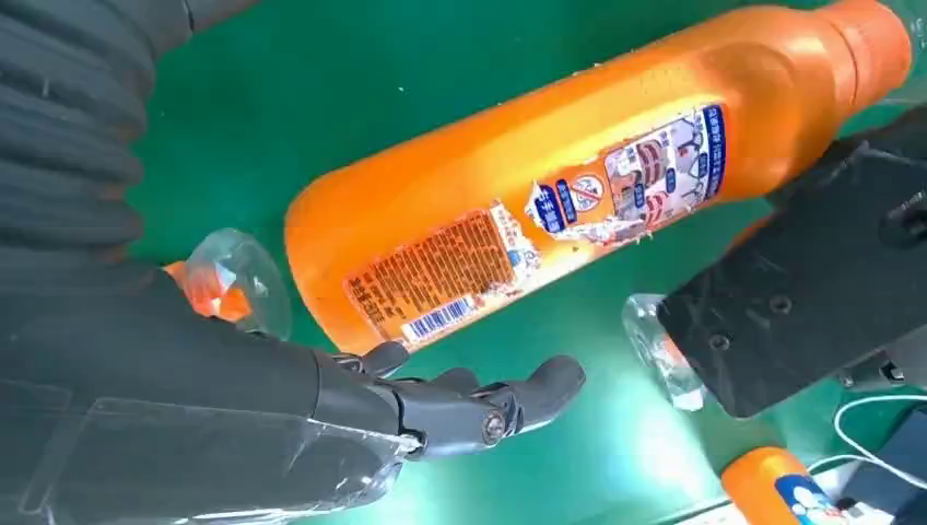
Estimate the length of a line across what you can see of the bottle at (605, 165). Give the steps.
Actual size ~ 7.3 cm
Edge pixels: (570, 78), (635, 239)
Apparent size = sqrt((635 - 570)**2 + (239 - 78)**2) = 174 px
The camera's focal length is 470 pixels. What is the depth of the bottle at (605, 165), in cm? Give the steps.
Distance from the camera = focal length * actual size / apparent size = 470 * 7.3 / 174 = 19.7 cm
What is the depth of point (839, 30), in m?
0.181
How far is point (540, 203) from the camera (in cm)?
18.2
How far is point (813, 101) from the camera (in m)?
0.176
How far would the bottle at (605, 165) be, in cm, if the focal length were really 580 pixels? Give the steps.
Distance from the camera = focal length * actual size / apparent size = 580 * 7.3 / 174 = 24.3 cm
